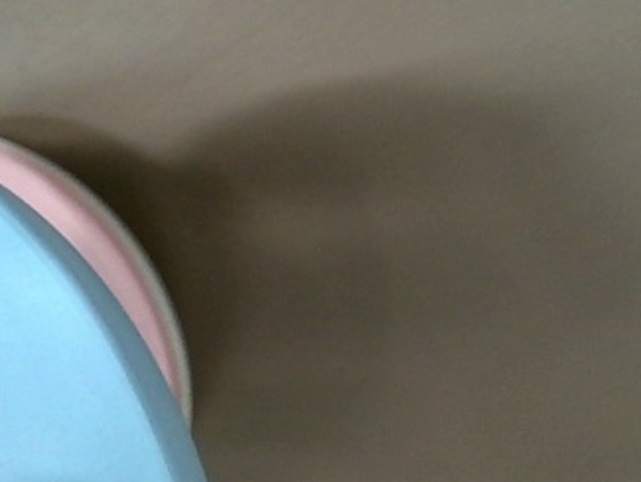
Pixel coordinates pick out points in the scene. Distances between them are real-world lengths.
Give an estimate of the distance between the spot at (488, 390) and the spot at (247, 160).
4.6 inches

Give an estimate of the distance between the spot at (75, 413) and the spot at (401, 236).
5.0 inches

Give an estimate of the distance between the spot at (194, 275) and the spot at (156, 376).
5.8 inches

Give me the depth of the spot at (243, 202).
10.9 inches

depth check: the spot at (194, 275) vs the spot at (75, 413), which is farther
the spot at (194, 275)

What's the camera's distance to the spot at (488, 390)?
10.5 inches

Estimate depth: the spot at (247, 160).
10.7 inches

